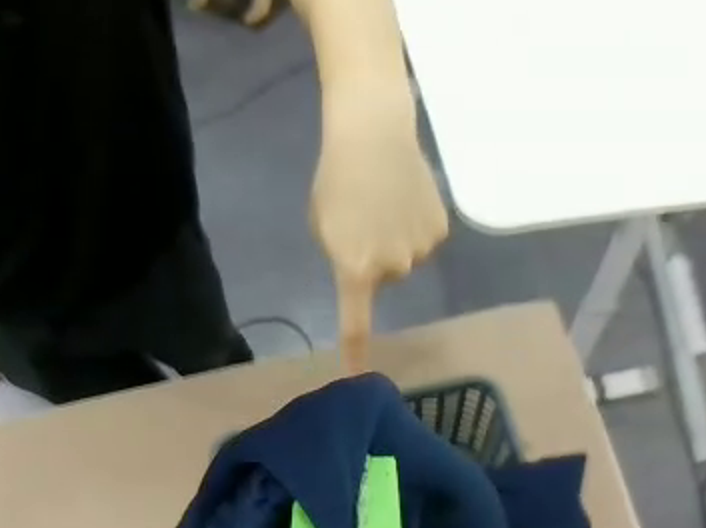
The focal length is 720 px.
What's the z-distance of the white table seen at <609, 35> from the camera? 923 millimeters.
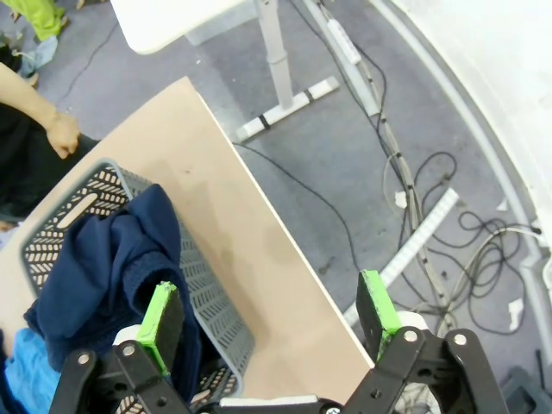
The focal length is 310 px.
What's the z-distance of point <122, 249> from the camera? 266 millimeters.
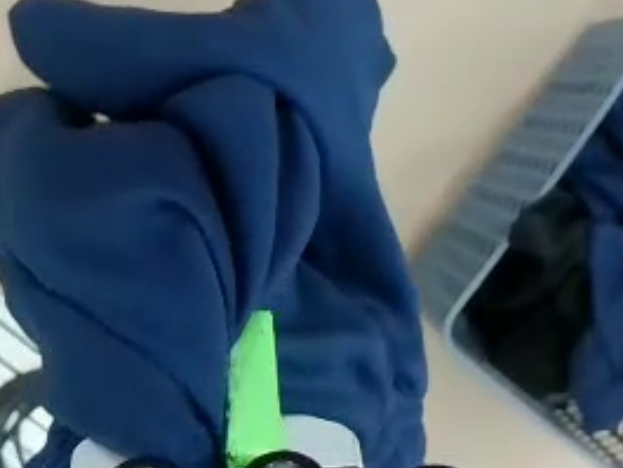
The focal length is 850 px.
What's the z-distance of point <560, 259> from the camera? 560 millimeters.
